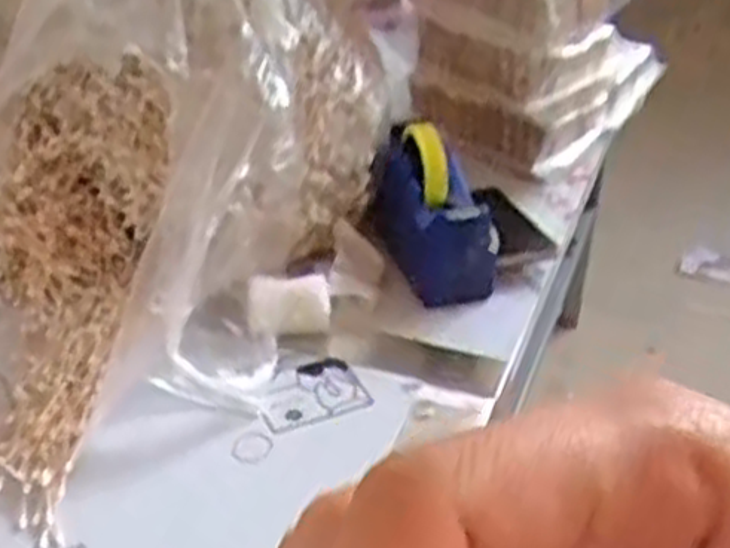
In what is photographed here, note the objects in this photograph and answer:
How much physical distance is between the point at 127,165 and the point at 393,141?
0.872 ft

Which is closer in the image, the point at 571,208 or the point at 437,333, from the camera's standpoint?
the point at 437,333

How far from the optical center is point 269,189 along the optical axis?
3.013 feet

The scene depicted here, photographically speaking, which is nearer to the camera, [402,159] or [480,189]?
[402,159]

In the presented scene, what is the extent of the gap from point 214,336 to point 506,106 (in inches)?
18.53

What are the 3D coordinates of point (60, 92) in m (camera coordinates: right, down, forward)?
(-0.302, -0.179, 1.031)

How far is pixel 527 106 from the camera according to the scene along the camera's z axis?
117.8cm

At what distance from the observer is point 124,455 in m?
0.85

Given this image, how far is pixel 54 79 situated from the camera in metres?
1.03

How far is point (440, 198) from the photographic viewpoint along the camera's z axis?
1.03 meters

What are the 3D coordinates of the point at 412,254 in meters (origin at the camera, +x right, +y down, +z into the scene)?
(0.048, -0.019, 1.070)

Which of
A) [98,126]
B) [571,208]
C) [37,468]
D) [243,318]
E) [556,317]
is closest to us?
[37,468]

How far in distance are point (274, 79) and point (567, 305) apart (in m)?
0.89

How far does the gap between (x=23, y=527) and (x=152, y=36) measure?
44.8 cm

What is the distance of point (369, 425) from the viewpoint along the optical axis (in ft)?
2.88

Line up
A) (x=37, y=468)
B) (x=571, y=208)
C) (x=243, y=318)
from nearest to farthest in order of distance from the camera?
(x=37, y=468), (x=243, y=318), (x=571, y=208)

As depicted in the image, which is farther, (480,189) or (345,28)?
(480,189)

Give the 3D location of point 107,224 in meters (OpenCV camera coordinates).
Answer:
(-0.263, -0.050, 1.059)

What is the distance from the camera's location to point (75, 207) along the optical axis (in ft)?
3.48

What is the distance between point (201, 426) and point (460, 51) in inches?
27.02

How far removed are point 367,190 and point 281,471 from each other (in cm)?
32.0

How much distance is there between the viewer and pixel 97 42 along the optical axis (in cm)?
98.2

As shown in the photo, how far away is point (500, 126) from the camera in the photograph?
1205 mm
